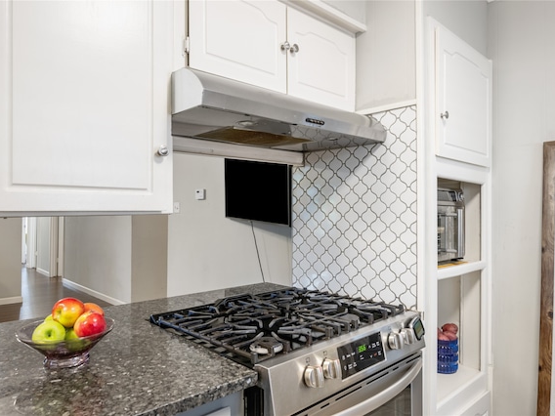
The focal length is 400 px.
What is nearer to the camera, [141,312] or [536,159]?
[141,312]

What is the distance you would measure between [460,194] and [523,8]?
103 centimetres

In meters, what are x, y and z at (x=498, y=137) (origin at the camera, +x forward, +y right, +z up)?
(2.18, 1.19, 0.38)

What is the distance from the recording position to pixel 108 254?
15.5 ft

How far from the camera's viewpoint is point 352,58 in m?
1.88

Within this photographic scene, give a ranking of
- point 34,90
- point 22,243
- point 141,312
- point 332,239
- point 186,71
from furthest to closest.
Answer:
point 22,243, point 332,239, point 141,312, point 186,71, point 34,90

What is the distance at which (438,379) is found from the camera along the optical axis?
6.54 feet

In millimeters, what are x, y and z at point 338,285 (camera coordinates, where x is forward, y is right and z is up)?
(1938, 294, -375)

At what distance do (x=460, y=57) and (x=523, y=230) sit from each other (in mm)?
947

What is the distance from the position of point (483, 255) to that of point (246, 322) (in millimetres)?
1430

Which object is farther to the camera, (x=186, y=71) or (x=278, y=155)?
(x=278, y=155)

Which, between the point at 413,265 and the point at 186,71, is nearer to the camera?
the point at 186,71

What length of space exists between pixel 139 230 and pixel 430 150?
10.8 feet

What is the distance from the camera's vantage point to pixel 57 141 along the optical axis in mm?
1042

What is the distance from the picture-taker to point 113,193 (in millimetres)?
1149

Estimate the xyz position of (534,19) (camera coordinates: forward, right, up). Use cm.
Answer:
(207, 131, 97)

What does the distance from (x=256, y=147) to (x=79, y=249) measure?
4.43 metres

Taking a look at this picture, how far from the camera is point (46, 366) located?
1018mm

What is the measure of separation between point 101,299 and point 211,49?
4.28 meters

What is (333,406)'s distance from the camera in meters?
1.16

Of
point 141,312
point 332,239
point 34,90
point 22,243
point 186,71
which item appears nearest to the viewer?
point 34,90

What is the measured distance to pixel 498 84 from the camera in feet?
7.15

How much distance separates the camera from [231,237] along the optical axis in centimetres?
270
